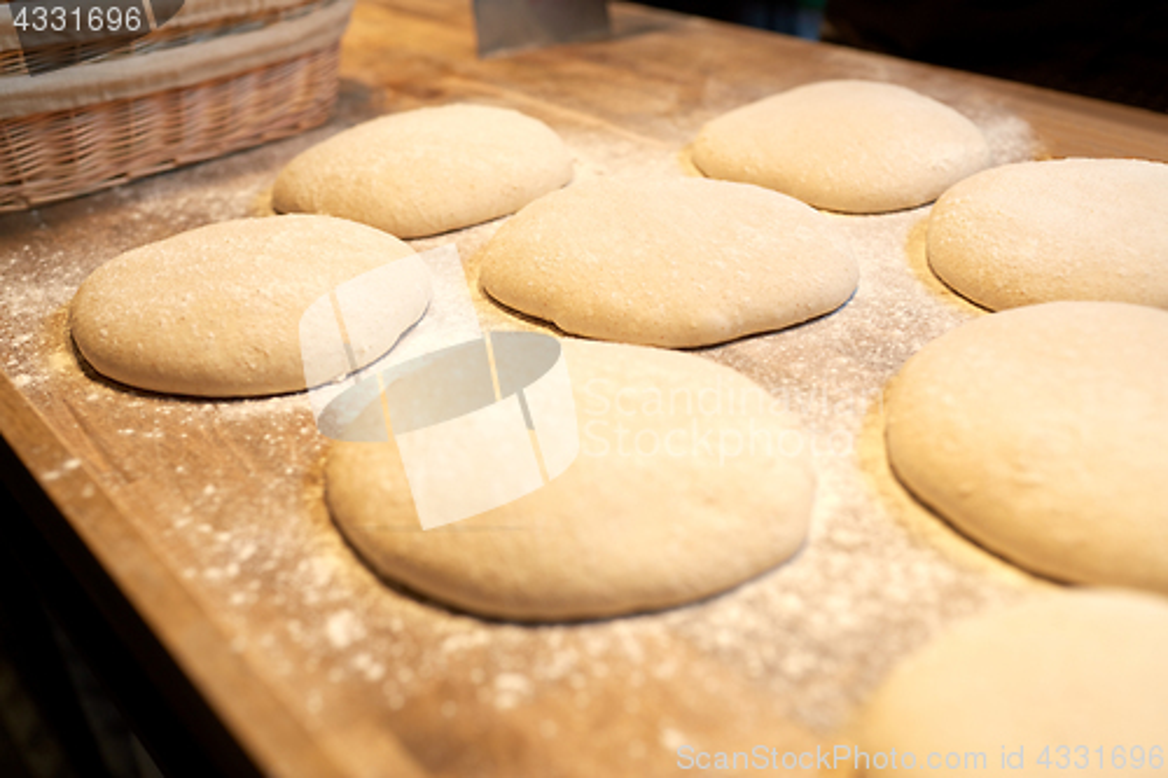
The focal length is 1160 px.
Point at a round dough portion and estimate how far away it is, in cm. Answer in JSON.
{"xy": [613, 510], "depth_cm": 56.1}
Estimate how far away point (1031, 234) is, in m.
0.77
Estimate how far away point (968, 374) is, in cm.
62.8
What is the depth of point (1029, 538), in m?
0.56
